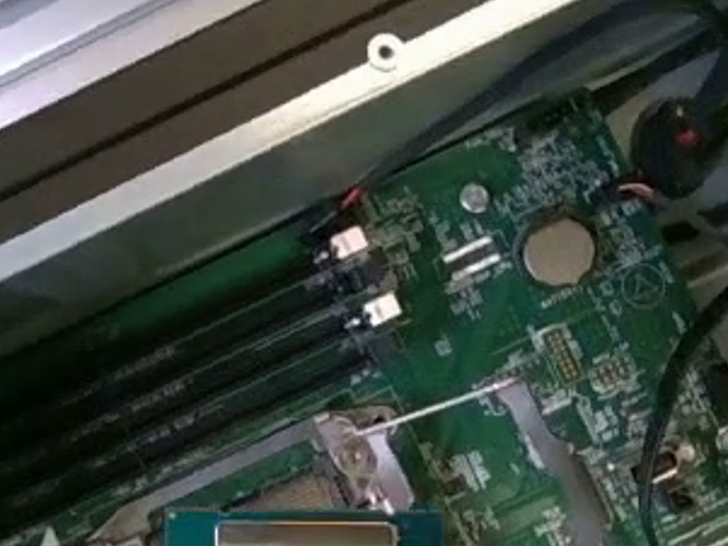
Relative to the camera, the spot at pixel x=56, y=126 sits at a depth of 124mm.
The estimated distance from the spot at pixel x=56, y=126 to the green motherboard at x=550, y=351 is 190mm.
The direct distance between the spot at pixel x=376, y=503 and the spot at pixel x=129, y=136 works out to 168mm.
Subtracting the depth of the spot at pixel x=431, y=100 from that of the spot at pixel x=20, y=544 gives 45mm.
